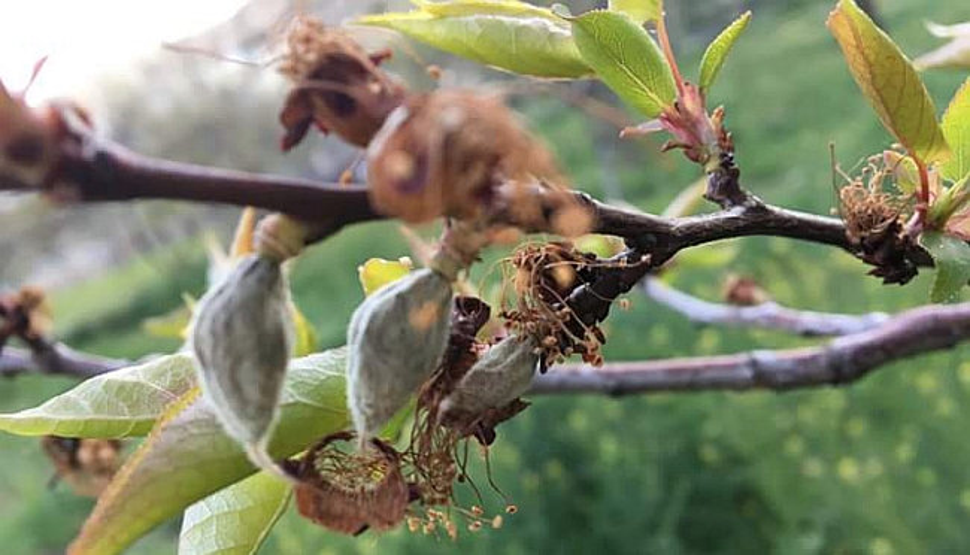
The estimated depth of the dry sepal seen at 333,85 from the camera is 5 in.
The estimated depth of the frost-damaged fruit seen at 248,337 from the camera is 5 in.
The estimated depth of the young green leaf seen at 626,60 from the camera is 6 in.
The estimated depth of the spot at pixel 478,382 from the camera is 5 in.
